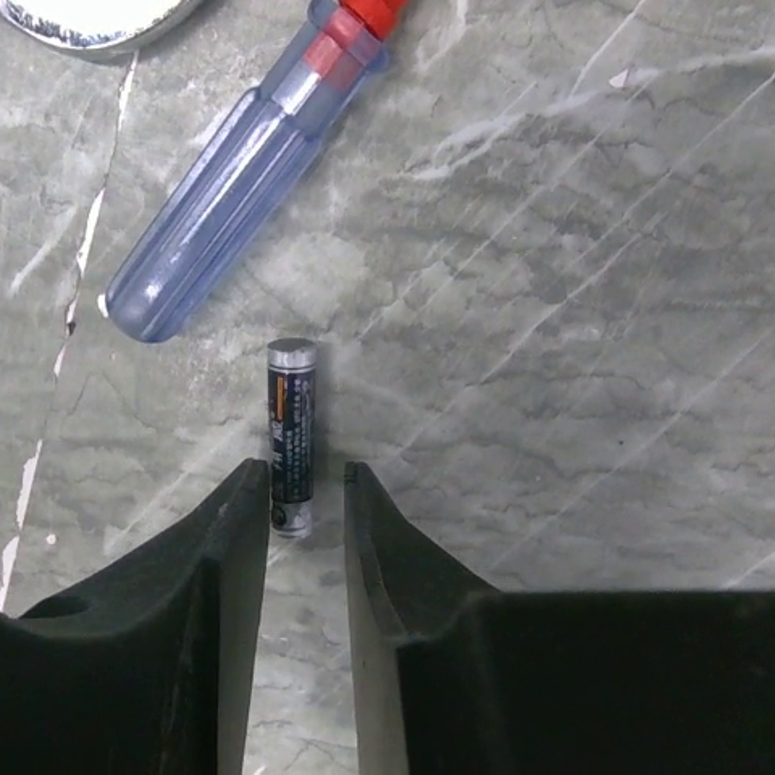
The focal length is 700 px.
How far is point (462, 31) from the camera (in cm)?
12.3
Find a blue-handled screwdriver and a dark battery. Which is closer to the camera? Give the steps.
Blue-handled screwdriver: pixel (236, 186), depth ≈ 12.4 cm
Dark battery: pixel (291, 435), depth ≈ 14.4 cm
Comparison: 12.4 < 14.4
Closer: blue-handled screwdriver
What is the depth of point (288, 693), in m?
0.175
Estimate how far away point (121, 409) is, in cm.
15.3
